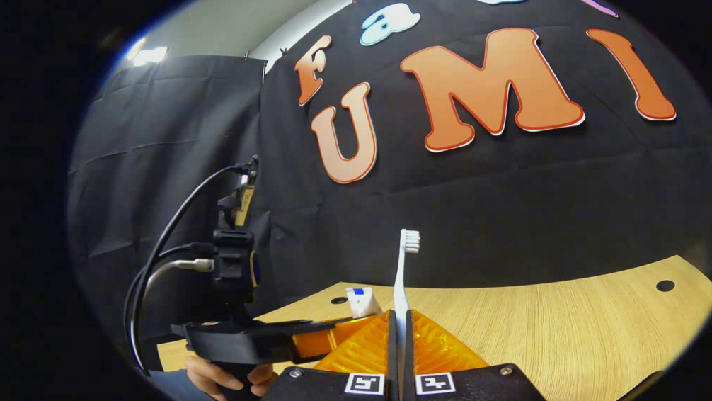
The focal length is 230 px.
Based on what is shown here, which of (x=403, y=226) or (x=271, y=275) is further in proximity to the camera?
(x=271, y=275)

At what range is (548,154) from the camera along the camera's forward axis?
31.2 centimetres

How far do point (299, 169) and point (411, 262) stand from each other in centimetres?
57.3

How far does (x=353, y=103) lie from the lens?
644mm

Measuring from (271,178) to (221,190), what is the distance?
23.8 cm

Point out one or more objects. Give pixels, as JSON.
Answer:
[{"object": "white toothbrush", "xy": [403, 272]}]

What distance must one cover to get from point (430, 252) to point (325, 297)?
1.395 ft

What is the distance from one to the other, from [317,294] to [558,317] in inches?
30.46

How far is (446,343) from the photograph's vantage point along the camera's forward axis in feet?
0.282

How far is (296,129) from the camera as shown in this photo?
2.854 feet

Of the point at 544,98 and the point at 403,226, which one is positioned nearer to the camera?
the point at 544,98

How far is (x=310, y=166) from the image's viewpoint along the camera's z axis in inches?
33.22

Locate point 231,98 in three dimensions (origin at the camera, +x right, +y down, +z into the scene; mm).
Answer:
(-645, -568, 896)

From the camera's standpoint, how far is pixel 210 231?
81.4cm

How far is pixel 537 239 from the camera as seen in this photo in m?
0.363

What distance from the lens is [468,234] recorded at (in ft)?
1.573

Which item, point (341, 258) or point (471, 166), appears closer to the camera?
point (471, 166)

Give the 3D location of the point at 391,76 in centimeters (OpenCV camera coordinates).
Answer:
(7.9, -38.5, 52.8)
